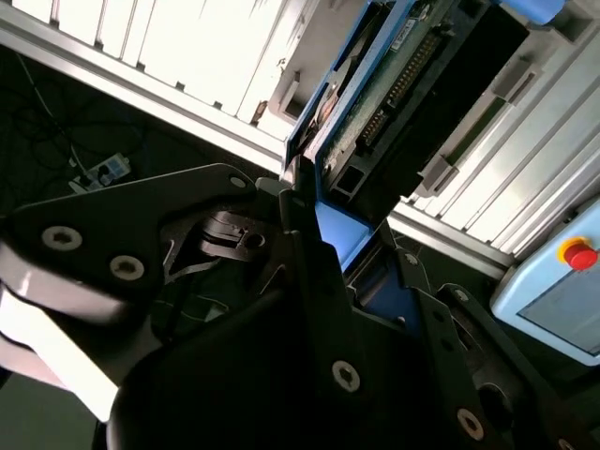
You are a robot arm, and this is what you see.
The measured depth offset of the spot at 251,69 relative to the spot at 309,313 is 27.6 cm.
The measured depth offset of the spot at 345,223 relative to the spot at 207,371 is 6.7 cm.
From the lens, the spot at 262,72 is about 35.5 cm away.
